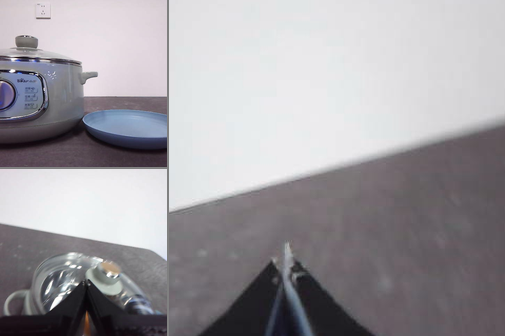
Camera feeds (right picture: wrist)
[request] whether the tabletop at (446, 233) is farther from the viewer than the point at (265, 239)
[reply] Nope.
[request] Give me the direct distance from the tabletop at (446, 233) to the point at (438, 99). Round it. Use a full sentence.
[reply] The estimated distance from the point at (438, 99) to the tabletop at (446, 233) is 29 centimetres.
[request] Can you tell how far the point at (268, 282) is from the camera? Round it. Use a full sentence.
[reply] The estimated depth of the point at (268, 282) from the camera is 11 centimetres.
[request] Checking: how far is the point at (346, 227) from the point at (268, 282)? Round it. Use a full sentence.
[reply] As the crow flies, the point at (346, 227) to the point at (268, 282) is 58 centimetres.
[request] Distance from the point at (261, 275) to the point at (325, 235)? Round it. Use a full sentence.
[reply] Measured in 3D, the distance from the point at (325, 235) to the point at (261, 275) is 58 centimetres.
[request] Which of the point at (346, 227) and the point at (402, 309) is at the greater distance from the camera? Use a full sentence.
[reply] Between the point at (346, 227) and the point at (402, 309), the more distant from the lens is the point at (346, 227).
